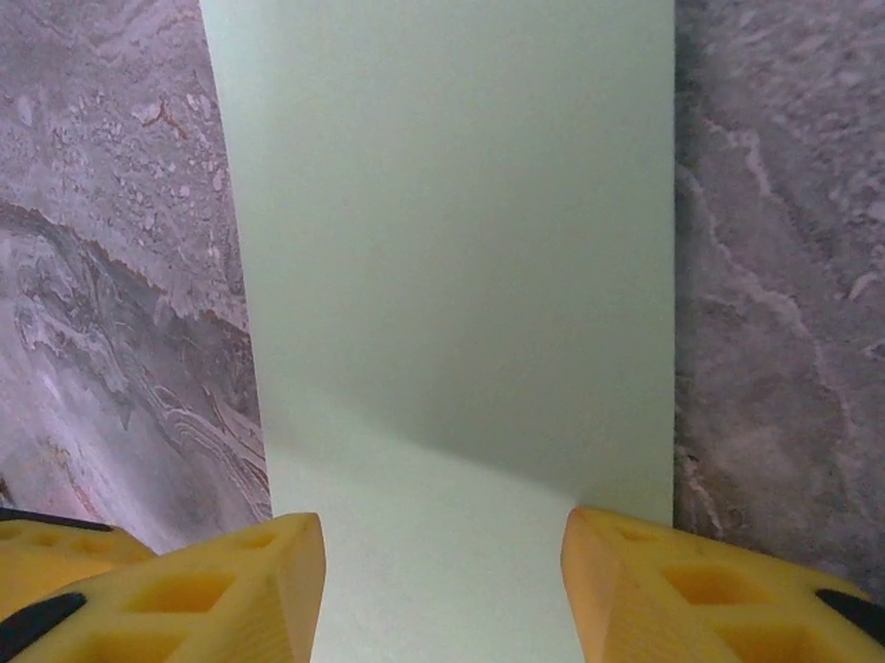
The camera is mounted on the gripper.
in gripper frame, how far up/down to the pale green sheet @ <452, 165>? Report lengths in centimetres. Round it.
up: 6 centimetres

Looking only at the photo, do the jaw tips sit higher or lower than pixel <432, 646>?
higher

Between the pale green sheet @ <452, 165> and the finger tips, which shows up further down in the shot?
the finger tips

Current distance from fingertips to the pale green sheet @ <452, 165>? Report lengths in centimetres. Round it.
6 centimetres

